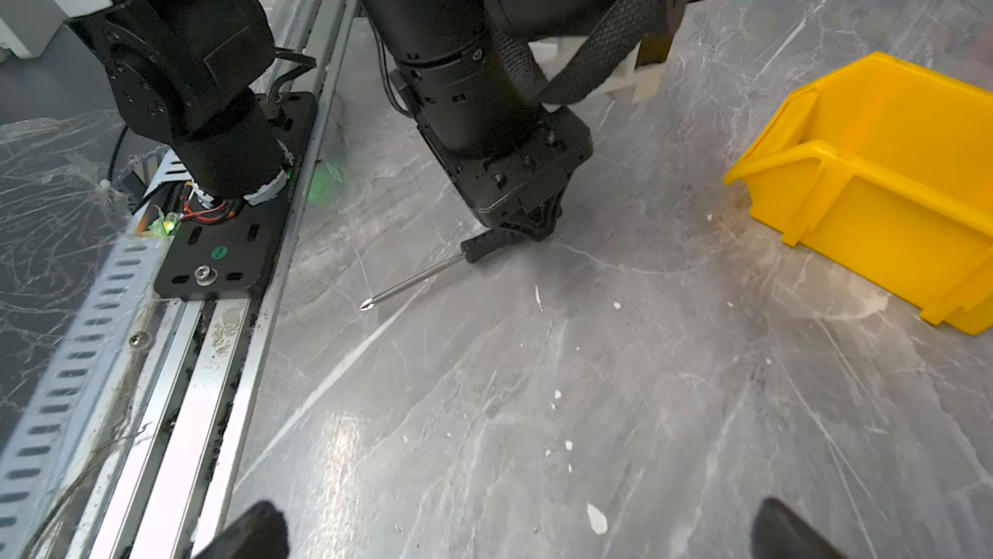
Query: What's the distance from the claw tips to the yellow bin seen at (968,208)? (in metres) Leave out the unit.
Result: 0.284
